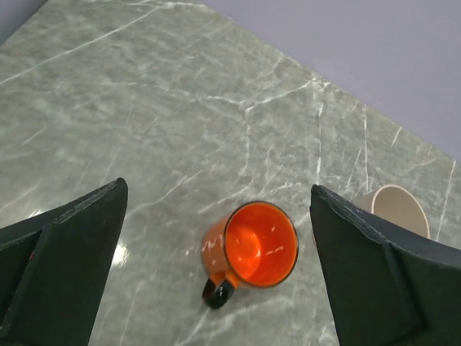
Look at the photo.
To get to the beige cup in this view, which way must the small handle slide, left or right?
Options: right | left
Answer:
right
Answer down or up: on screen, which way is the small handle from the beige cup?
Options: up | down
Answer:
down
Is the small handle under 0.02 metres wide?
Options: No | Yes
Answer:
No
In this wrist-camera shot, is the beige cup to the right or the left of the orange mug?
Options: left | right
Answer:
right
